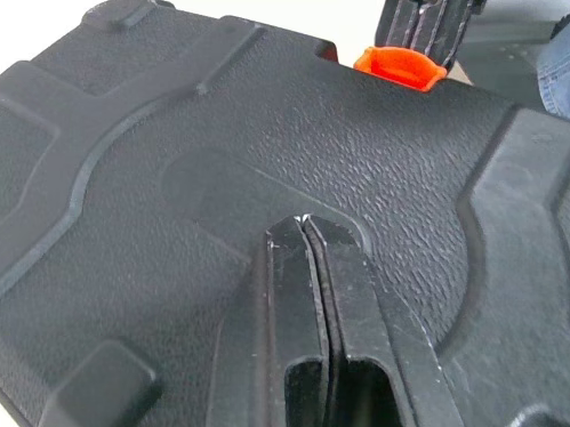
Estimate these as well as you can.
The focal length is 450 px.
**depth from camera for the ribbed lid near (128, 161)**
127 mm

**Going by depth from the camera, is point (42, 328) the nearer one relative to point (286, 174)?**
yep

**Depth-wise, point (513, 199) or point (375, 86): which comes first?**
point (513, 199)

